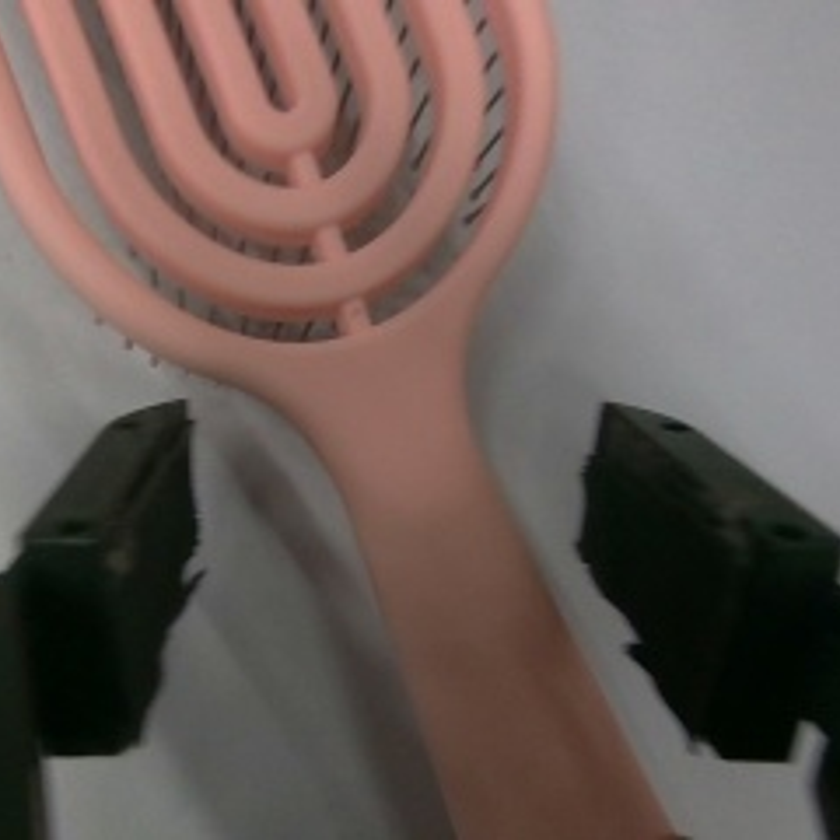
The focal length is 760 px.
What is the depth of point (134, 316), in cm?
9.0
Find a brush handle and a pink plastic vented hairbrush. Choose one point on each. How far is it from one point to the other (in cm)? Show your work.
Brush handle: pixel (530, 747), depth ≈ 9.3 cm
Pink plastic vented hairbrush: pixel (313, 138), depth ≈ 9.6 cm
Offset across the image ≈ 8.0 cm
Depth offset = 9.6 - 9.3 = 0.3 cm
Straight-line distance = √(offset across the image² + depth offset²) = √(8.0² + 0.3²) = 8.0 cm
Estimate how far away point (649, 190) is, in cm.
13.4
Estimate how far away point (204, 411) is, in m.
0.119
